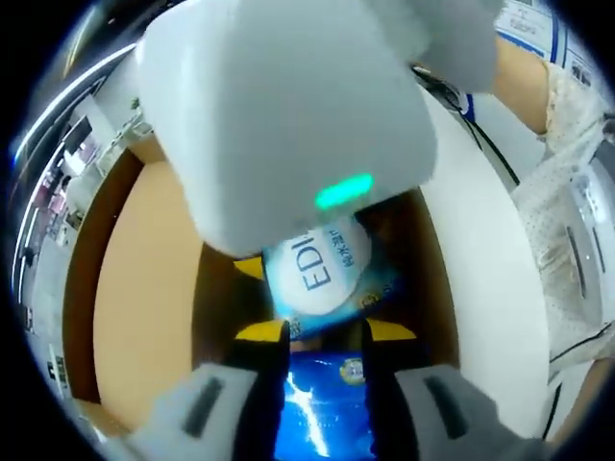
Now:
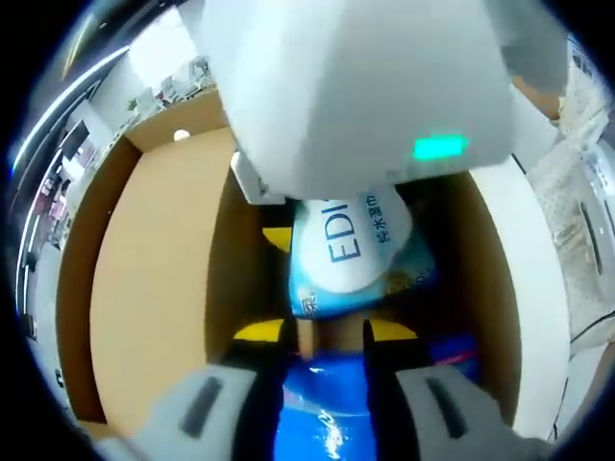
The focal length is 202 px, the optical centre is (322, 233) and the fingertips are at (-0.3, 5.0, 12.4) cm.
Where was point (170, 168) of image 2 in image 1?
[168, 184]
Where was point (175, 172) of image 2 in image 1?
[172, 188]
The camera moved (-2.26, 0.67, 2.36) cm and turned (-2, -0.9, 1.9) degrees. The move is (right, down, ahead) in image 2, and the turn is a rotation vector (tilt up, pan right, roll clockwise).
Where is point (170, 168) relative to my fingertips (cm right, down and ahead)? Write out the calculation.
Match in image 1: (168, 184)
Lens distortion: too large to triangulate
Depth ≈ 13.4 cm
Right of the camera ≈ -13.4 cm
Down from the camera ≈ -5.7 cm
From the fingertips = (right, down, depth) - fingertips = (-13.4, -5.7, 13.4) - (-0.3, 5.0, 12.4) = (-13.1, -10.7, 1.0) cm
Would closing now pinch that exact spot? no
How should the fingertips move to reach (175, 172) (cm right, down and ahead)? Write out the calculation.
Match in image 1: (172, 188)
Lens distortion: too large to triangulate
Depth ≈ 13.1 cm
Right of the camera ≈ -12.3 cm
Down from the camera ≈ -5.1 cm
From the fingertips = (right, down, depth) - fingertips = (-12.3, -5.1, 13.1) - (-0.3, 5.0, 12.4) = (-12.0, -10.1, 0.7) cm
Would closing now pinch that exact spot? no
